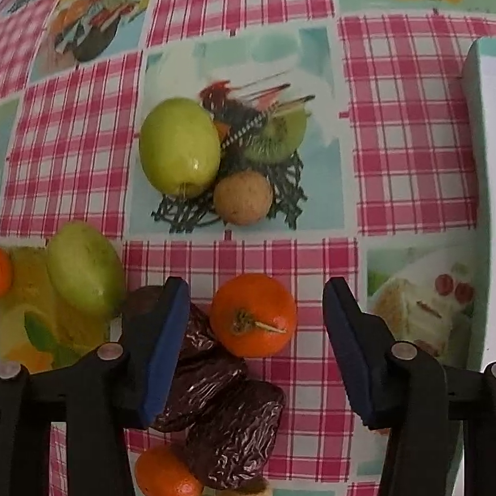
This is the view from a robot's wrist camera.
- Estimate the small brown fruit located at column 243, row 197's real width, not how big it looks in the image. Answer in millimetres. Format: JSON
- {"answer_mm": 26}
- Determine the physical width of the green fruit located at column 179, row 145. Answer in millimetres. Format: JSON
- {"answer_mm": 39}
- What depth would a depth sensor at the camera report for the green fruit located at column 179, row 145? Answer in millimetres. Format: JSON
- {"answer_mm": 149}
